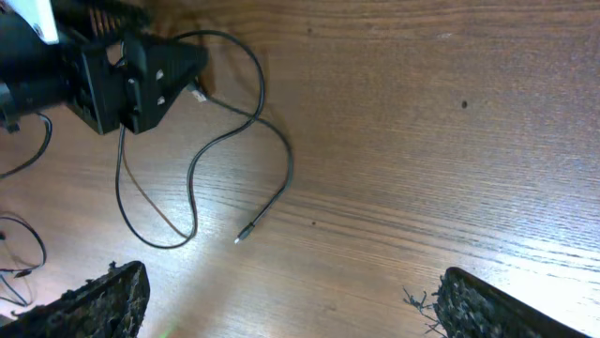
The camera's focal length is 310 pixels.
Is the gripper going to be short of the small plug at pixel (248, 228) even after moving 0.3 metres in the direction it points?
no
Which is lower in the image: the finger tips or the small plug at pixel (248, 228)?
the finger tips
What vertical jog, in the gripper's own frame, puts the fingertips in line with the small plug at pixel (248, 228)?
down 0.121 metres
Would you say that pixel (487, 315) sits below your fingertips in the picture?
yes
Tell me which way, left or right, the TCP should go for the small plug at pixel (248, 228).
left
